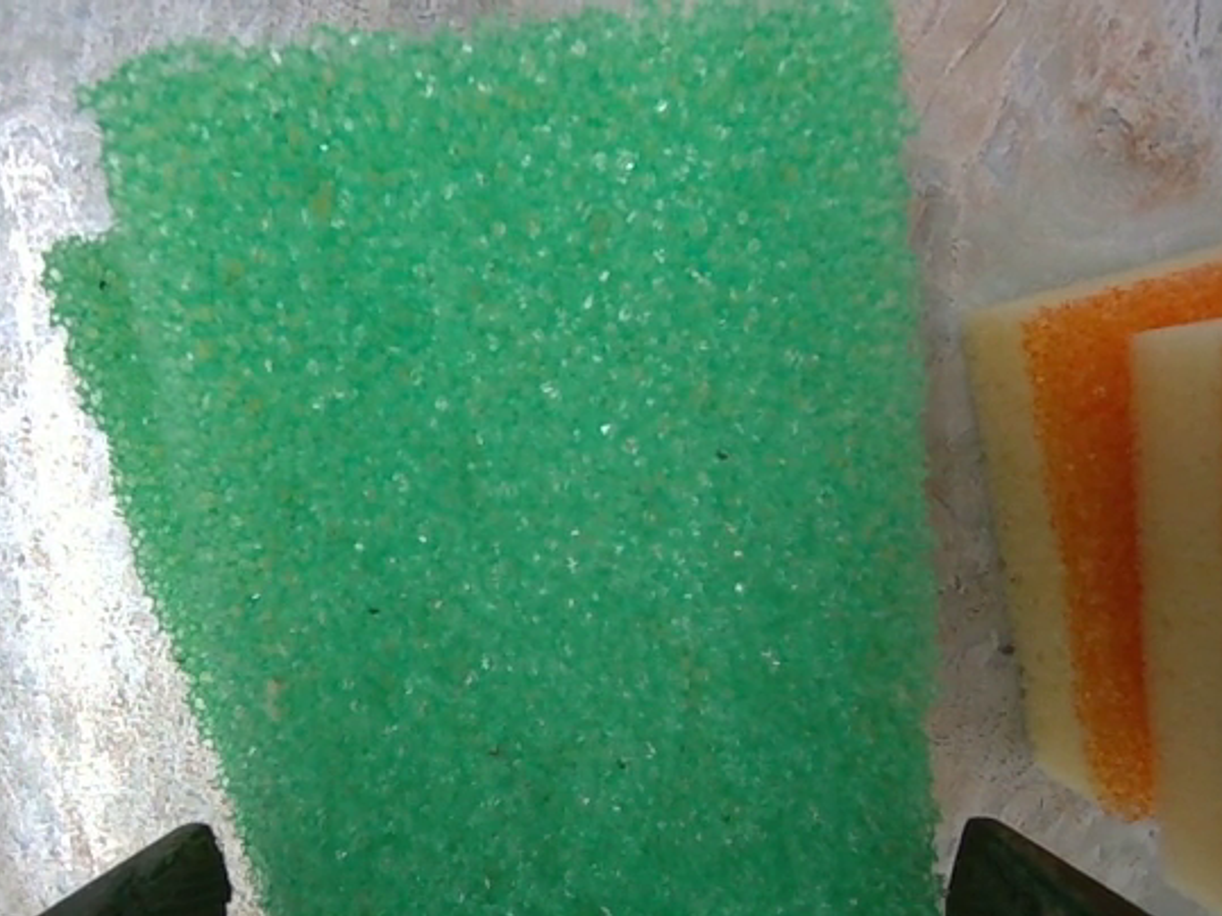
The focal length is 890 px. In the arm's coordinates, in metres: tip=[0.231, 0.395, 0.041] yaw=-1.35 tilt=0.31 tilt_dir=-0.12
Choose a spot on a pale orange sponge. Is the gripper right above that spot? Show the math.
Pale orange sponge: at (1048, 352)
Spot straight below the gripper: (564, 750)
Offset right in the picture ≈ 0.057 m
Offset up in the picture ≈ 0.055 m
Picture right, in the arm's axes = (cos(yaw), sin(yaw)) = (cos(-1.35), sin(-1.35)) = (0.219, -0.976)
Picture up, in the arm's axes = (-sin(yaw), cos(yaw)) = (0.976, 0.219)
Move = offset right × picture right + offset up × picture up = 0.057 × (0.219, -0.976) + 0.055 × (0.976, 0.219) = (0.066, -0.044) m
Target = tip + move = (0.231, 0.395) + (0.066, -0.044) = (0.297, 0.351) m
Distance to move = √(0.066² + (-0.044)²) = 0.079 m
Lined up (within 0.02 m)? 0.079 ≥ 0.02, so no
